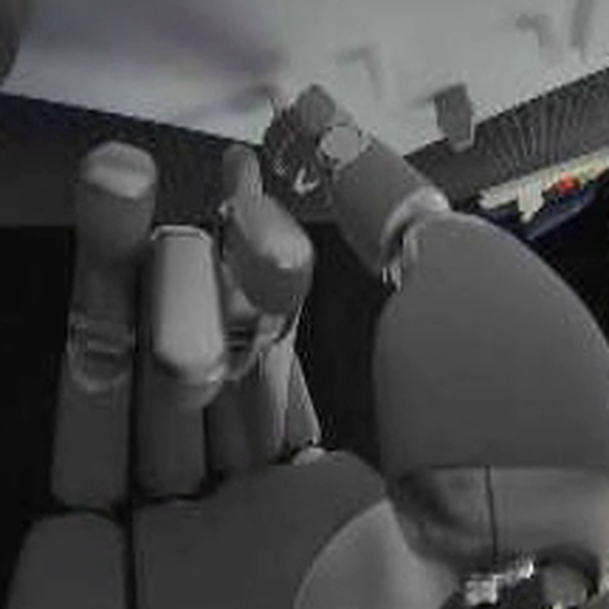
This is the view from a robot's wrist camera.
| the surface at [260, 100] depth | 146 mm |
| camera range to the surface at [43, 133] | 123 mm |
| closer: the surface at [446, 71] or the surface at [167, 26] | the surface at [167, 26] |
| farther from lens, the surface at [607, 128] or the surface at [458, 88] | the surface at [607, 128] |
| the surface at [545, 60] distance to camera | 123 mm |
